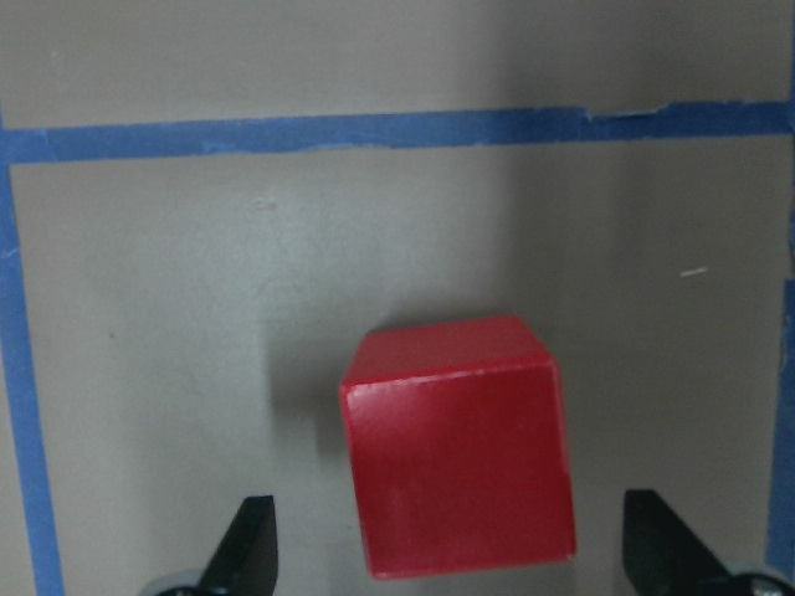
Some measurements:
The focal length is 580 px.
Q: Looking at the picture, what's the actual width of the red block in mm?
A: About 47 millimeters
